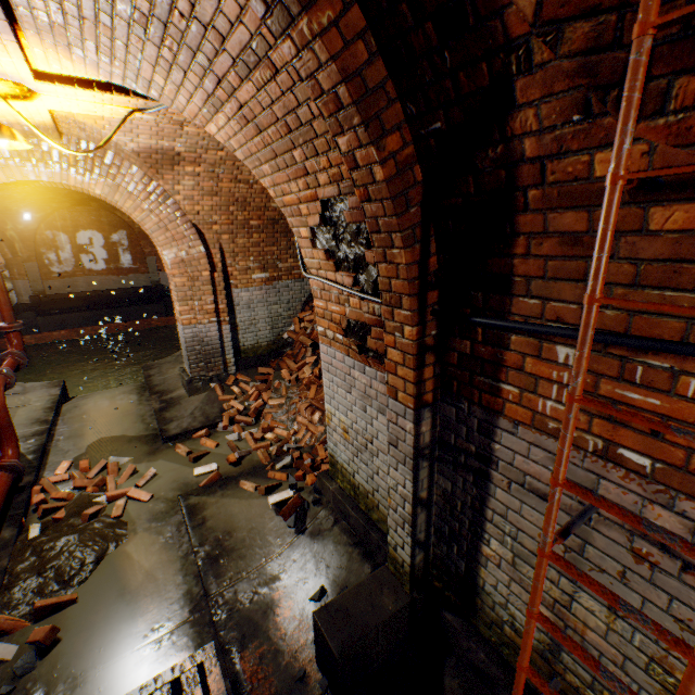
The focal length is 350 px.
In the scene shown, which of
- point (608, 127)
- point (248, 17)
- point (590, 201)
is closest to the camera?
point (608, 127)

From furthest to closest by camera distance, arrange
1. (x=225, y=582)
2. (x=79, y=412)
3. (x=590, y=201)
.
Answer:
1. (x=79, y=412)
2. (x=225, y=582)
3. (x=590, y=201)

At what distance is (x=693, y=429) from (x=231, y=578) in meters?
3.77

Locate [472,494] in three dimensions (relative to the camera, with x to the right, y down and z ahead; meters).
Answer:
(0.78, 0.92, 2.17)

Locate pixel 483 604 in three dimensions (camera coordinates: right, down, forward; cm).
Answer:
(90, 169, 229)

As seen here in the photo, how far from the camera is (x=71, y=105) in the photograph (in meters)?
3.83

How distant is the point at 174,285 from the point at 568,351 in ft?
22.4

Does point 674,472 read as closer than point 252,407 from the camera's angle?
Yes

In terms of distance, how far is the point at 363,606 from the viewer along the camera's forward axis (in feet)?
8.36

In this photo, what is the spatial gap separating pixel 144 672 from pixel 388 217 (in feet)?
12.8

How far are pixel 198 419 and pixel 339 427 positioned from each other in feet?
13.0

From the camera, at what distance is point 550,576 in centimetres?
183

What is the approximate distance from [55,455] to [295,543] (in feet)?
15.5

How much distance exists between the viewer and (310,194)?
104 inches

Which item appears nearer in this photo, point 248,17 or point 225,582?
point 248,17

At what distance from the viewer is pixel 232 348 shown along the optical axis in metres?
7.68

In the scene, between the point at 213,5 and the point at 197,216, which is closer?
the point at 213,5

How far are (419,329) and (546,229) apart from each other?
2.62ft

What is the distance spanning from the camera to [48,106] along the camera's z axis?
12.6 feet

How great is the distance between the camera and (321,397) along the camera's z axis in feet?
20.2

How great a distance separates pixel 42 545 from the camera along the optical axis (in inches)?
151

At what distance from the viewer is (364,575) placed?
3.08 metres

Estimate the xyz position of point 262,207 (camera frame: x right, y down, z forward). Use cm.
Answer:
(-169, -277, 690)
